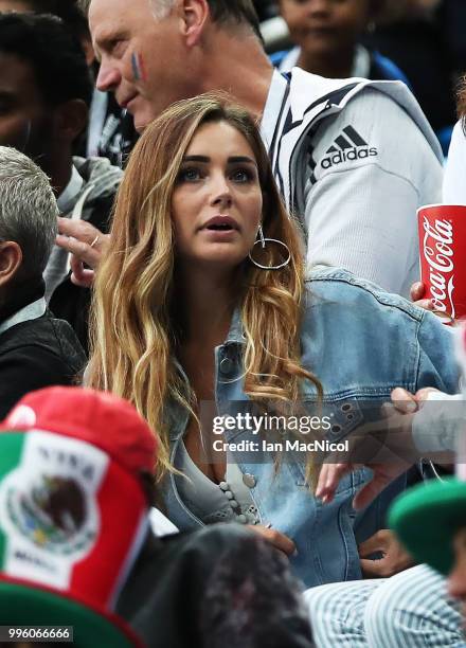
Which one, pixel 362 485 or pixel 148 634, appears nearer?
pixel 148 634

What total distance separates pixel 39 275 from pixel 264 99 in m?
2.20

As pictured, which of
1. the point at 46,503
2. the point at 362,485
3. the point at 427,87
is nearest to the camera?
the point at 46,503

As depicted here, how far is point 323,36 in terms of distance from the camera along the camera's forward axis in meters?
11.9

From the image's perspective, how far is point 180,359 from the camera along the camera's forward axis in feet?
24.9

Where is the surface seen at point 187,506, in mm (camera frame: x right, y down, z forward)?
(-110, 446, 7195)

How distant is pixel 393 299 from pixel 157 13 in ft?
9.95

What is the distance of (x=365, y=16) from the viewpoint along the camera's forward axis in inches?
488

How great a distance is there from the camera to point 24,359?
769 centimetres

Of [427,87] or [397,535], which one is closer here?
[397,535]

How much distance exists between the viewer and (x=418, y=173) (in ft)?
29.1

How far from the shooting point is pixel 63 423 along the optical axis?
3.93 m

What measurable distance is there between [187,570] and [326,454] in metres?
2.70

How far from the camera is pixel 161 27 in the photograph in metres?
10.1

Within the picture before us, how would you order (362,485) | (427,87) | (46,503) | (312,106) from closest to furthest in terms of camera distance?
(46,503)
(362,485)
(312,106)
(427,87)

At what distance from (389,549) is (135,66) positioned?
329 centimetres

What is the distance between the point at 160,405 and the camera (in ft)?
23.7

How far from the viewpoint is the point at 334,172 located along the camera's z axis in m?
8.67

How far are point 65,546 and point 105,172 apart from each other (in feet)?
20.9

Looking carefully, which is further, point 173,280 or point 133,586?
point 173,280

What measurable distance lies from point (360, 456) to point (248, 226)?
127 cm

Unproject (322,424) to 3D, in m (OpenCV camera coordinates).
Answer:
(0.21, 0.24, 7.05)

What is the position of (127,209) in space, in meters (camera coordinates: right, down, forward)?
(-0.28, -0.30, 7.75)
